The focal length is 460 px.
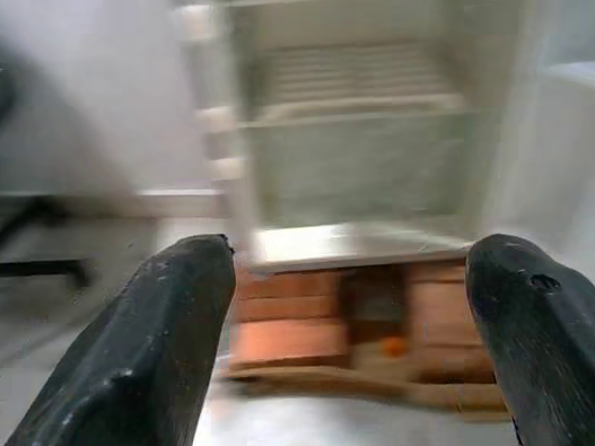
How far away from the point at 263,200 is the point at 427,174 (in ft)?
0.983

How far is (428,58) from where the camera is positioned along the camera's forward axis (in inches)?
33.16

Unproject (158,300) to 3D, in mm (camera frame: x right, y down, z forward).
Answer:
(-20, 11, 69)

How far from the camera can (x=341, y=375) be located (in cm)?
84.6

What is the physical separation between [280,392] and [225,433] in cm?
12.2

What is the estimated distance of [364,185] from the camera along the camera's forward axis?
33.07 inches

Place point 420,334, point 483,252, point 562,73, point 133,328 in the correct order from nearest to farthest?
point 133,328 < point 483,252 < point 562,73 < point 420,334

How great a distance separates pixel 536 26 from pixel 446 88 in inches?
12.40

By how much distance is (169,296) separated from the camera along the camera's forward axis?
7.0cm

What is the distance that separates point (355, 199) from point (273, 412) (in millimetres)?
422

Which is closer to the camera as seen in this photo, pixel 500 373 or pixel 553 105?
pixel 500 373

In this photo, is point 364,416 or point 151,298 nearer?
point 151,298

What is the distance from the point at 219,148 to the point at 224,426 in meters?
0.504

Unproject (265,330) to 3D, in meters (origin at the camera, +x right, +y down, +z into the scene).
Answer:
(-0.061, 0.213, 0.920)

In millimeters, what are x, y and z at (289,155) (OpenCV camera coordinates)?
(-12, -116, 803)

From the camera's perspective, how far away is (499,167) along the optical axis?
1.910 feet

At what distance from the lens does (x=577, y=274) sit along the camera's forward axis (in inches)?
2.87

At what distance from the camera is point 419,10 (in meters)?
0.878

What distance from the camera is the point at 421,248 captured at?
32.53 inches

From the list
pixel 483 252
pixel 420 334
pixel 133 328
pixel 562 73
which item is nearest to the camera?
pixel 133 328

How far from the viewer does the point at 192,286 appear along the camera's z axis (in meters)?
0.076

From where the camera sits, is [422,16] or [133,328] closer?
[133,328]

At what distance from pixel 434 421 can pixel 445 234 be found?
1.116 ft
